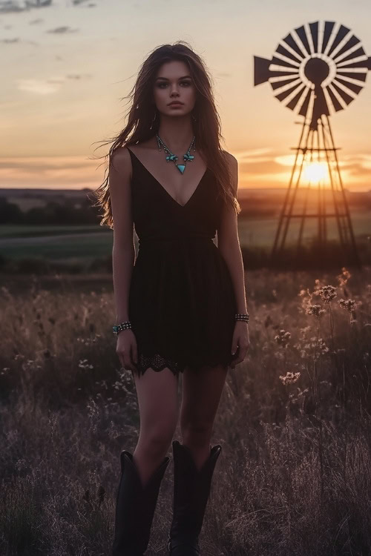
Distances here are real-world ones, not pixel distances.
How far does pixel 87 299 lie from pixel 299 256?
7.30 m

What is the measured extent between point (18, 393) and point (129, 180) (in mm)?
3440

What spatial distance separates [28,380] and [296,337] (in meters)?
2.30

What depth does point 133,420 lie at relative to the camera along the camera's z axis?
5859mm

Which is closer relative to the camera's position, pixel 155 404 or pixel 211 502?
pixel 155 404

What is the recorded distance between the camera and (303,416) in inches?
201

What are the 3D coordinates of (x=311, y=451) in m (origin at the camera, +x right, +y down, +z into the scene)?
(0.69, 0.95, 4.36)

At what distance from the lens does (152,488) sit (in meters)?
3.34

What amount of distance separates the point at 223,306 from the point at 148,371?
0.46 m

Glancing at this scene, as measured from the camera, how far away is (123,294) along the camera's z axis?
343cm

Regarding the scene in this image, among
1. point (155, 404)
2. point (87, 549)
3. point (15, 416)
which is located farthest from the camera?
point (15, 416)

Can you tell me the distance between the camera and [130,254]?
11.5 feet

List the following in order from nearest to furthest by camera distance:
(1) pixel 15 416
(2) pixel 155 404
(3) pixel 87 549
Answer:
(2) pixel 155 404
(3) pixel 87 549
(1) pixel 15 416

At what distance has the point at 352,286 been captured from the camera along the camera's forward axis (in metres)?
11.4

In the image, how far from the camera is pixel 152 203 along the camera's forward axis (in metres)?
3.46

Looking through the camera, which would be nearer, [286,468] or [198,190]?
[198,190]

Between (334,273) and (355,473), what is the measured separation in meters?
12.0

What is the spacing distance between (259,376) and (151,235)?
2755 mm

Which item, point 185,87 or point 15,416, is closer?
point 185,87

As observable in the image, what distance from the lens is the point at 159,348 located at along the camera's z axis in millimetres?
3312

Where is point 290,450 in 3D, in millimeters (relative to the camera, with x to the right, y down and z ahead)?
(554, 910, 4215)

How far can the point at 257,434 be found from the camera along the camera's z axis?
16.3ft

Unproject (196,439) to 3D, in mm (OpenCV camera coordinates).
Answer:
(48, 728, 3588)
